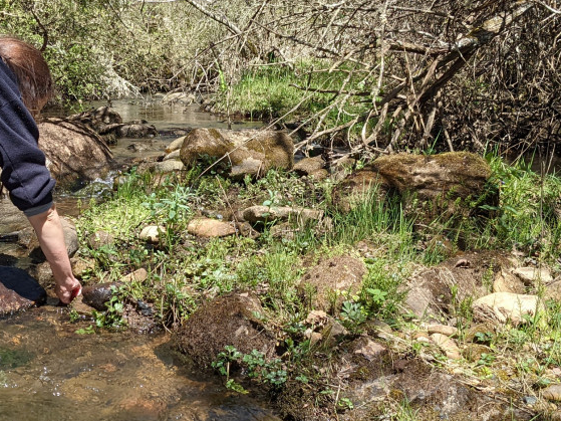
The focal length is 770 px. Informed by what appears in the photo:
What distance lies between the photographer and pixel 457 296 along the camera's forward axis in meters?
3.78

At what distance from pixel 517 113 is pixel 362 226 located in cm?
321

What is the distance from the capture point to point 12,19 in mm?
8084

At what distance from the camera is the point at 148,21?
9.10 meters

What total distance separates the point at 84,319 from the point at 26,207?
0.94 meters

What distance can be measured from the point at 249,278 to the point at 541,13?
3147 mm

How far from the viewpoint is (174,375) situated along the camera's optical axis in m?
3.35

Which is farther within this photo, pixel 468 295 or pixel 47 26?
pixel 47 26

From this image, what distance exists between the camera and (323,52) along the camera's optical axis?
5.64m

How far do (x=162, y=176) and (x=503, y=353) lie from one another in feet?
11.3

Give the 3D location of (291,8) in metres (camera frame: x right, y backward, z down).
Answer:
(0.07, -5.75, -1.48)

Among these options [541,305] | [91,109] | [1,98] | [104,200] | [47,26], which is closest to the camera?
[1,98]

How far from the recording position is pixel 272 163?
6.34m

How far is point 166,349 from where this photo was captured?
3609 millimetres

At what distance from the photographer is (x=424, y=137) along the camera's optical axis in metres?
6.19

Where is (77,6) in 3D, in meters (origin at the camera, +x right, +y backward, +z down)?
(-2.43, -9.02, -2.45)

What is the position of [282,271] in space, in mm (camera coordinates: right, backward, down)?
(3, -3893, 308)

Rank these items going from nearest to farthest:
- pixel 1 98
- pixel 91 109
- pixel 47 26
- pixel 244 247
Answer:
pixel 1 98
pixel 244 247
pixel 47 26
pixel 91 109

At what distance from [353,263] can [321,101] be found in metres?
4.47

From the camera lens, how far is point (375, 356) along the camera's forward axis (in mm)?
3304

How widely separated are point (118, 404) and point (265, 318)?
2.83 ft

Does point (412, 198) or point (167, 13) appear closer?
point (412, 198)

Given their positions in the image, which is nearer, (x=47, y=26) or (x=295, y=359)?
(x=295, y=359)
